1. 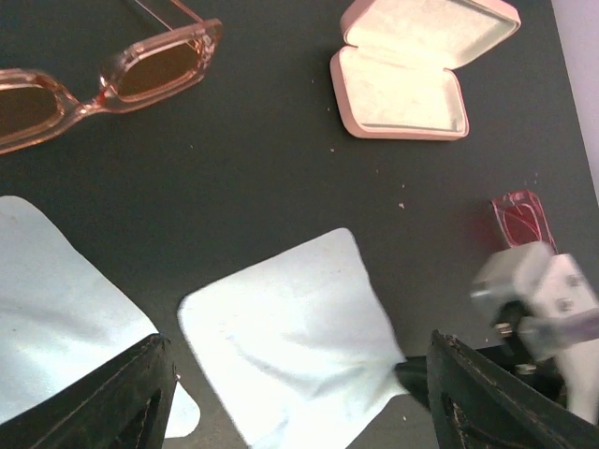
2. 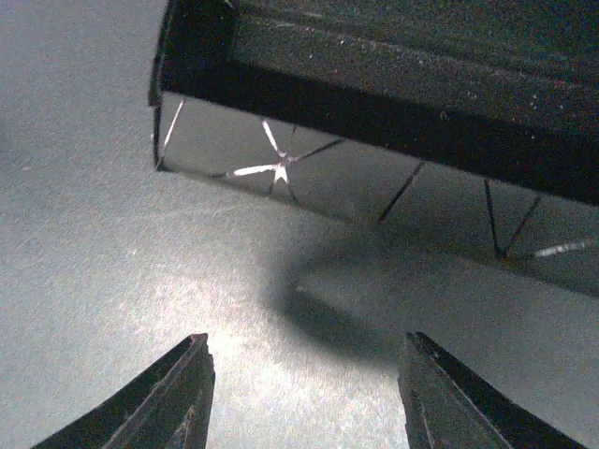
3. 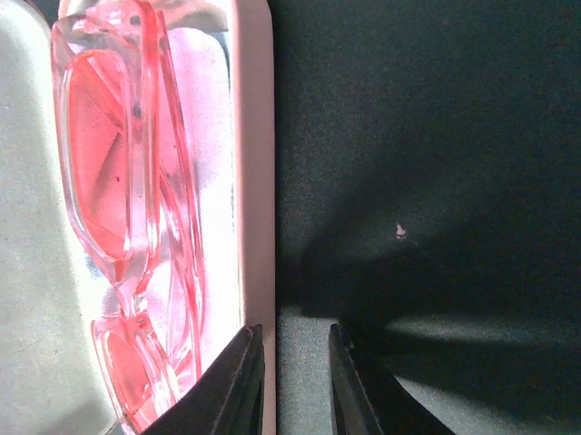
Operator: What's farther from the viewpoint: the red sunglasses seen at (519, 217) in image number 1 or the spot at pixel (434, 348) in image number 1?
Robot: the red sunglasses seen at (519, 217) in image number 1
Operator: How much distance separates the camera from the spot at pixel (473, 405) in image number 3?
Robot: approximately 8.0 centimeters
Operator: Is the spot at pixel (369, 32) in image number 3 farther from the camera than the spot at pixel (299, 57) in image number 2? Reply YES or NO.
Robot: NO
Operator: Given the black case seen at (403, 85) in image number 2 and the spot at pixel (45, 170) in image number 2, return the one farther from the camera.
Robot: the spot at pixel (45, 170) in image number 2
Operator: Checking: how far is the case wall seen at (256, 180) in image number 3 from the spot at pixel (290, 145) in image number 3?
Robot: approximately 1.3 centimeters
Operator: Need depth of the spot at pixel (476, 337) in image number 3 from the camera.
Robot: approximately 7.6 centimeters
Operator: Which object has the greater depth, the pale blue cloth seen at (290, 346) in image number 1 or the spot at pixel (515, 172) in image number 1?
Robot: the spot at pixel (515, 172) in image number 1
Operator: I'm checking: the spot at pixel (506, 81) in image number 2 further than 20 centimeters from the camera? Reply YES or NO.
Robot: NO
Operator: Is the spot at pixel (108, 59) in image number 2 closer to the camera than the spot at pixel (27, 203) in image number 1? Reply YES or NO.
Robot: YES
